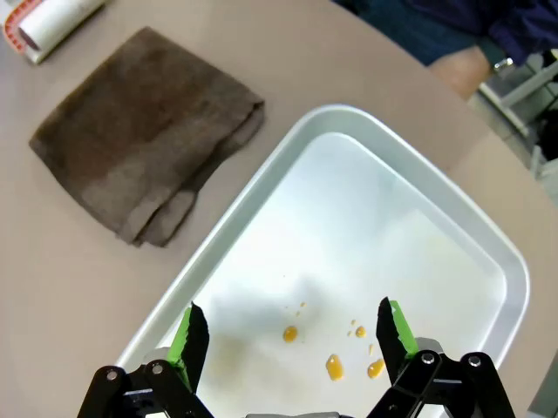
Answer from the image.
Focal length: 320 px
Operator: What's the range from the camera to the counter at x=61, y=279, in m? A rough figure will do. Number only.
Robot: 0.22
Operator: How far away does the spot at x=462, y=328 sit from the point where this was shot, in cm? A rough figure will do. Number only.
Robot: 26
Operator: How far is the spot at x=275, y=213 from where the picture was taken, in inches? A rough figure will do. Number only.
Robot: 10
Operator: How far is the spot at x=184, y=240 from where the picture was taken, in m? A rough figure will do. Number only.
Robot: 0.24
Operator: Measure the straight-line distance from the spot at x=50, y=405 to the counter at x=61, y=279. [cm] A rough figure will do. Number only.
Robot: 13
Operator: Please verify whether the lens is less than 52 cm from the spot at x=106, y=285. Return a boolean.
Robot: True
